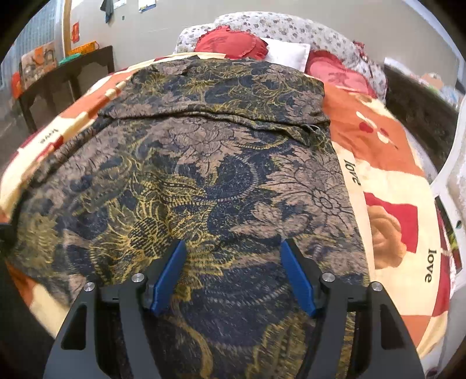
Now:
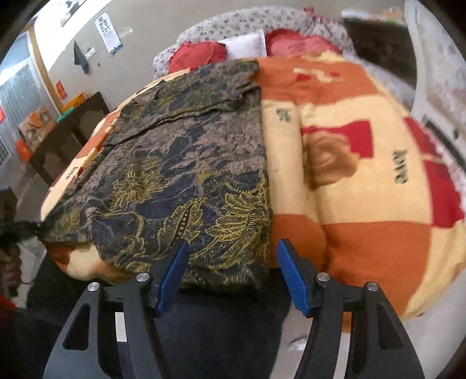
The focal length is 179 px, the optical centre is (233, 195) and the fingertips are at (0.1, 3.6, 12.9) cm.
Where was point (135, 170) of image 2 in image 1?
[157, 201]
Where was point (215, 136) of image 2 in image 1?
[298, 187]
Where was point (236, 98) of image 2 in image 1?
[313, 130]
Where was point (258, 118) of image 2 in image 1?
[341, 175]
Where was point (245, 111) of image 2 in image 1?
[319, 152]
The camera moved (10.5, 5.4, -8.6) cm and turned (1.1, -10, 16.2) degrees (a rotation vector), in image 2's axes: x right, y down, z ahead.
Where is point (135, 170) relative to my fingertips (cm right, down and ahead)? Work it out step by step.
Same point in image 1: (157, 201)
Lens distortion: too large to triangulate
Depth by eye ≈ 22.1 cm
Right of the camera ≈ -13.6 cm
Down from the camera ≈ -3.5 cm
From the fingertips = (right, down, depth) - fingertips = (-13.6, -3.5, 22.1) - (0.1, 3.6, 12.9) = (-13.7, -7.1, 9.2) cm
Would closing now pinch that exact spot? no
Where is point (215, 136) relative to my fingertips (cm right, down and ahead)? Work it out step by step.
Same point in image 1: (298, 187)
Lens distortion: small
Without the rotation = (298, 187) rotated by (-1.1, 10, -16.2) degrees = (331, 166)
Parallax in x = 331 - 215 = 116 px
Pixels from centre = 331 - 233 = 98 px
Depth = (focal length · move right - pixels from centre · move ahead) / parallax = (179 · 10.5 - 98 · (-8.6)) / 116 = (1879.5 - (-842.8)) / 116 = 2722.3 / 116 = 23.5 cm
Right of the camera ≈ -2.5 cm
Down from the camera ≈ -8.0 cm
From the fingertips = (right, down, depth) - fingertips = (-2.5, -8.0, 23.5) - (0.1, 3.6, 12.9) = (-2.6, -11.6, 10.6) cm
Would closing now pinch that exact spot? no
